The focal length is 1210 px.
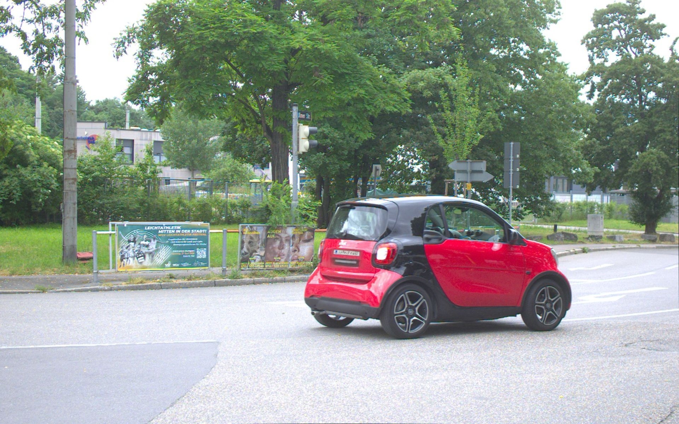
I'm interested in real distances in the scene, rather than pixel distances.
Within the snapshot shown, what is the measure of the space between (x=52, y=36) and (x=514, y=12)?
2228 cm

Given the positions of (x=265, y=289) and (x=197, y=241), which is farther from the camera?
(x=197, y=241)

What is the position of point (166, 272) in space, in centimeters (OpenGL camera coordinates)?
(-345, -131, -2452)

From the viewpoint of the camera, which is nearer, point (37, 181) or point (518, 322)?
point (518, 322)

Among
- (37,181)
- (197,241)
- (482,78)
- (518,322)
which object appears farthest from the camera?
(482,78)

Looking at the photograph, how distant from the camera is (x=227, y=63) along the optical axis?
29.2 meters

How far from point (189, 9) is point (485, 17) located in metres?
20.7

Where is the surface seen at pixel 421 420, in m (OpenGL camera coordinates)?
(0.57, -1.43, -8.17)

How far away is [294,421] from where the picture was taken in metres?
8.10

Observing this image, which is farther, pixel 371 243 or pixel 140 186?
pixel 140 186

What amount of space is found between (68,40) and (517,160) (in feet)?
68.2

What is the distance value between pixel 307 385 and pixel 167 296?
10568mm

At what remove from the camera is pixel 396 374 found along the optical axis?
10.3 metres

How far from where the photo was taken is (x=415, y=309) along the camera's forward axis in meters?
12.6

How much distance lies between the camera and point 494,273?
13094mm

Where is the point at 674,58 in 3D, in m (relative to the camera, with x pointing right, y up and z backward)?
(17.53, 7.70, -63.00)

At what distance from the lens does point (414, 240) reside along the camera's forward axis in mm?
12707

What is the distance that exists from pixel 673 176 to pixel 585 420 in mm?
52156

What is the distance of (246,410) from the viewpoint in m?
8.57

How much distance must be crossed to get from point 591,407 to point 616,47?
5544cm

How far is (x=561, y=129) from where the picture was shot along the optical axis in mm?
47744

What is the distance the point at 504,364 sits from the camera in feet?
35.8

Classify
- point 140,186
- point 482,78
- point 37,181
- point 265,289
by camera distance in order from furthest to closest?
point 140,186, point 482,78, point 37,181, point 265,289
